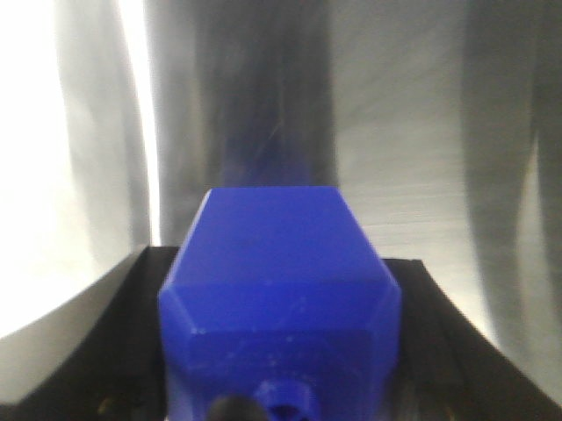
Prompt: Tell me the distance from the viewpoint to the spot at (x=320, y=231). (Unit: cm)
Response: approximately 9.9 centimetres

Prompt: Tell me the distance from the viewpoint to the spot at (x=555, y=292). (Unit: cm)
Response: approximately 19.6 centimetres

Prompt: Tell me the distance from the viewpoint to the spot at (x=212, y=51). (Unit: cm)
Response: approximately 17.3 centimetres

Prompt: Tell me the distance from the viewpoint to the spot at (x=228, y=392). (Unit: cm)
Response: approximately 7.6 centimetres

Prompt: Tell me the distance from the viewpoint to the spot at (x=327, y=242). (Unit: cm)
Response: approximately 9.4 centimetres

Prompt: Tell me the distance from the viewpoint to the spot at (x=234, y=33). (Unit: cm)
Response: approximately 17.2 centimetres

